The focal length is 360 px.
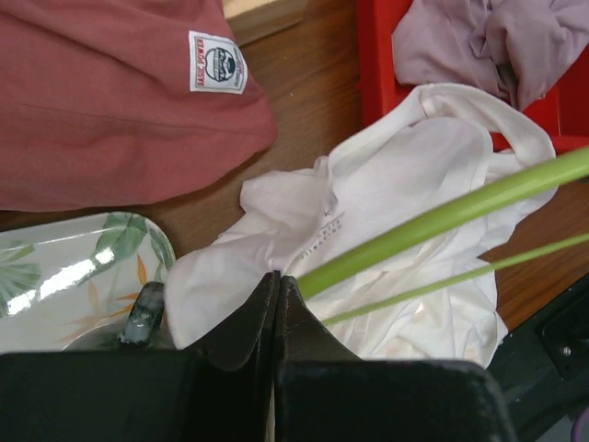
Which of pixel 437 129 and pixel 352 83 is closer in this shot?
pixel 437 129

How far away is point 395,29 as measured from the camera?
1.239 feet

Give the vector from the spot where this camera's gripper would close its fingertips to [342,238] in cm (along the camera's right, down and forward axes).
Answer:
(4.1, -1.3, 13.1)

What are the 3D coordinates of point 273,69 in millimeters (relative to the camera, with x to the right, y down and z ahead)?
(-26, -151, 350)

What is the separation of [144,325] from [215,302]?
0.05m

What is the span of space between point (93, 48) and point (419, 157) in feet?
0.80

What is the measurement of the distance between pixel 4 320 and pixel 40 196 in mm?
130

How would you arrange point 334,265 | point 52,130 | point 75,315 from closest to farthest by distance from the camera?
point 334,265, point 52,130, point 75,315

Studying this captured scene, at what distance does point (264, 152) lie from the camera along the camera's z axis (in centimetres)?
34.3

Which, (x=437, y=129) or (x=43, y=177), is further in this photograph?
(x=437, y=129)

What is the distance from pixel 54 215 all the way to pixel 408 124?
305mm

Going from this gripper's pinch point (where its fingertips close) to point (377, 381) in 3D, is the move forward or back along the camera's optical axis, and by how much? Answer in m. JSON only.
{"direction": "back", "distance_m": 0.112}

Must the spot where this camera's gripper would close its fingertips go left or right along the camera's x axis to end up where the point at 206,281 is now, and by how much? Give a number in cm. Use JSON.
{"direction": "left", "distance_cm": 5.2}

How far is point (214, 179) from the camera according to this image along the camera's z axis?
0.29m

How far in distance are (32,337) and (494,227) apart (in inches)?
17.11

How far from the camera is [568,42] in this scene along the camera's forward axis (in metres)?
0.35

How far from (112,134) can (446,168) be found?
0.26 m

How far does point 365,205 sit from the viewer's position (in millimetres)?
292

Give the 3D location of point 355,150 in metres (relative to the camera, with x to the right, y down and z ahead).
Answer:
(0.046, -0.061, 0.300)

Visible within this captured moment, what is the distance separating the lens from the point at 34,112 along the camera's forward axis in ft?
0.68

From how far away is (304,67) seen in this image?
0.36 m

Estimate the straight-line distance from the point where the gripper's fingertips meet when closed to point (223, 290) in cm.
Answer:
9.4

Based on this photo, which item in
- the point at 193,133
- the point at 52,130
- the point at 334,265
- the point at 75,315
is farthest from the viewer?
the point at 75,315

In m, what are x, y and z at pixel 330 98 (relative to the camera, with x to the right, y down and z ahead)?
(0.031, -0.127, 0.363)

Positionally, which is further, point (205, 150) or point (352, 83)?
point (352, 83)

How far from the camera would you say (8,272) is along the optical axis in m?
0.28

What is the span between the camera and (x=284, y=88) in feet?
1.15
